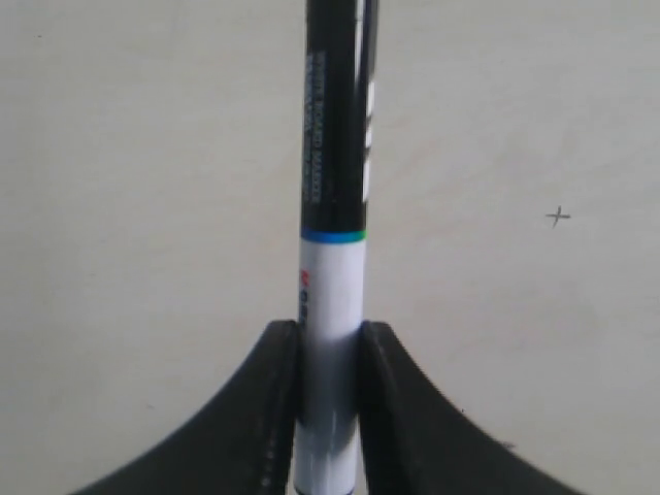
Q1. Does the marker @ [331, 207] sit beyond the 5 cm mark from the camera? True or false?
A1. true

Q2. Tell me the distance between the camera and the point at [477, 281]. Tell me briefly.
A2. Roughly 22.0 cm from the viewpoint.

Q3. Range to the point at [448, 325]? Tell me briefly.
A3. 22.3 cm, roughly.

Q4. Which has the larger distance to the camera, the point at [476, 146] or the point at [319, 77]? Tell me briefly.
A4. I think the point at [476, 146].

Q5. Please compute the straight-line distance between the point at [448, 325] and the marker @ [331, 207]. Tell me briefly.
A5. That's roughly 14.1 cm.

